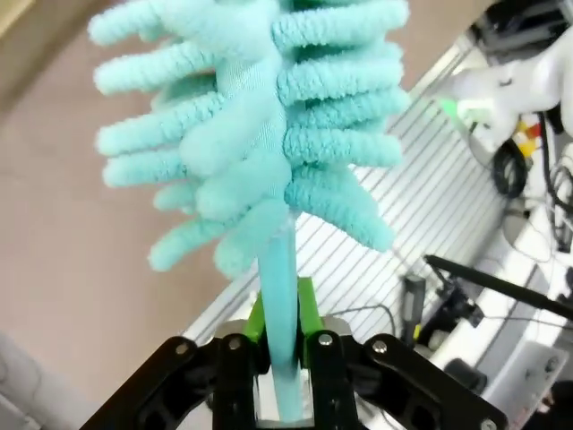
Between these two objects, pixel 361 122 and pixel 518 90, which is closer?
pixel 361 122

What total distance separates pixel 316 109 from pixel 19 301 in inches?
21.35

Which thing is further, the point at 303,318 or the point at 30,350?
the point at 30,350

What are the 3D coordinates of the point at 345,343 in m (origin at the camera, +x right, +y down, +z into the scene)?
(0.020, 0.043, 0.107)

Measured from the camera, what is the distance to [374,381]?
9.6 centimetres

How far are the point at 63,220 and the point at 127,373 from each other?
0.261 m

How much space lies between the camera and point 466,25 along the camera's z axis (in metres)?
0.511

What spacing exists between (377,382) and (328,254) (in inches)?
22.33

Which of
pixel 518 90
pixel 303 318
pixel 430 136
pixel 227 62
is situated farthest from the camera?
pixel 430 136

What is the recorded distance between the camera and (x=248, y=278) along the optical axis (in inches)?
24.68

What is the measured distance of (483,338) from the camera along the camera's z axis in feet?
2.301

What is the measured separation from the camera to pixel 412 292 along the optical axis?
0.709 meters

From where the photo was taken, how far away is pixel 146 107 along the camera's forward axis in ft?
1.291

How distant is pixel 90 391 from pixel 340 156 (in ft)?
1.901

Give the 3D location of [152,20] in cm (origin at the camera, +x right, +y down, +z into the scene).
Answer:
(-3.3, -4.8, 6.3)

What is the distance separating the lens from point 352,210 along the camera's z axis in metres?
0.091

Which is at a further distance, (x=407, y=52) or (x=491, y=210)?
(x=491, y=210)

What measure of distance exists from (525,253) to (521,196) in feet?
0.591

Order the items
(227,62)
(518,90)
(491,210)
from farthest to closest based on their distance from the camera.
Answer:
(491,210) > (518,90) > (227,62)

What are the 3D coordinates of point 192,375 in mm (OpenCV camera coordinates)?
(-31, 50, 93)

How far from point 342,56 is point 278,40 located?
18 mm

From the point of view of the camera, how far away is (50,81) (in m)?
0.344

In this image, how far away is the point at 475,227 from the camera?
2.504 feet
